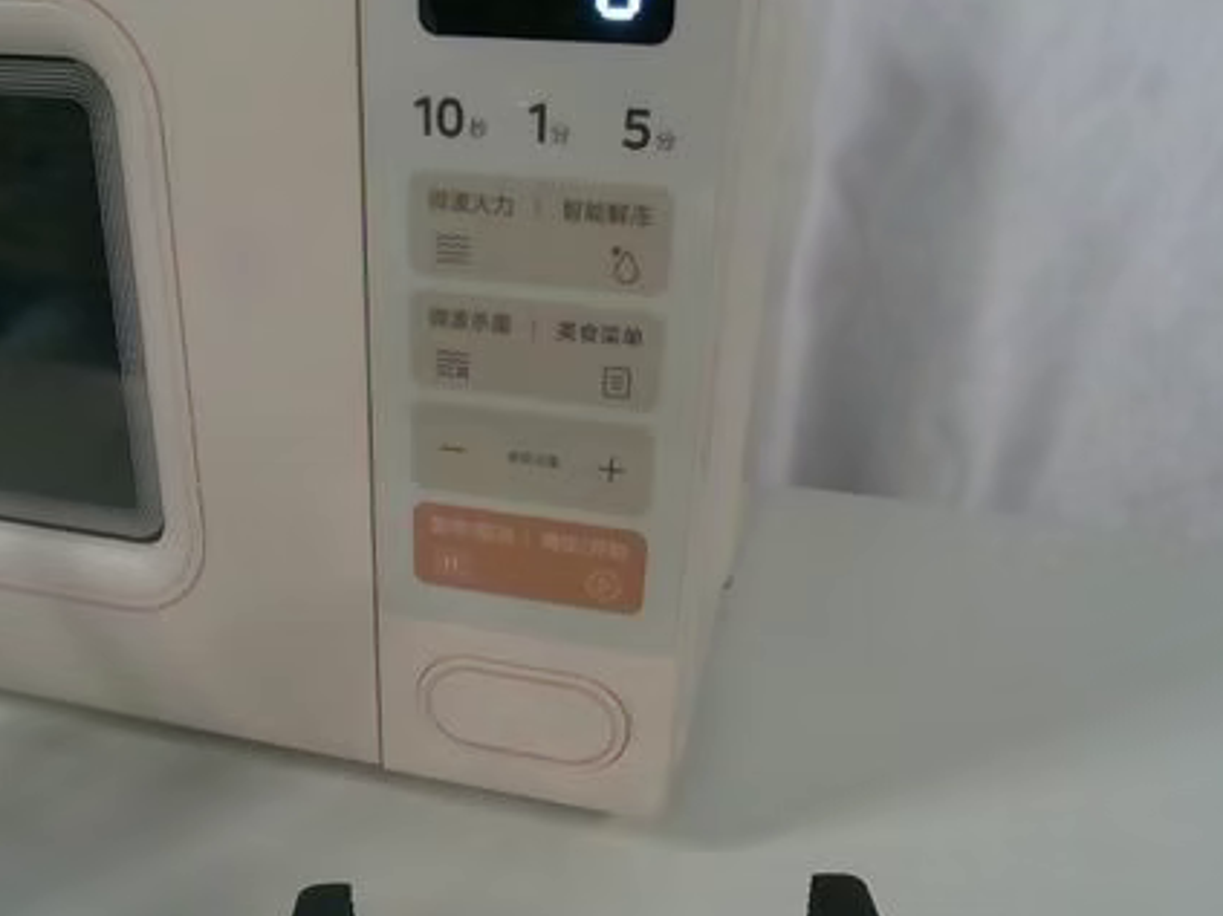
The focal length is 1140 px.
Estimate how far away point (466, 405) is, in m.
0.269
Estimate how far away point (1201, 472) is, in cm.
57.7
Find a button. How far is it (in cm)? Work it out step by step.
Position in the image: (527, 712)
Edges: (420, 695), (628, 730)
Size in pixels = sqrt((628 - 420)^2 + (730 - 695)^2) = 211 px
Physical size: about 5.7 cm
Distance from the camera = focal length * physical size / size in pixels = 1140 * 5.7 / 211 = 30.8 cm
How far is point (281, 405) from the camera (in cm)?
28.3
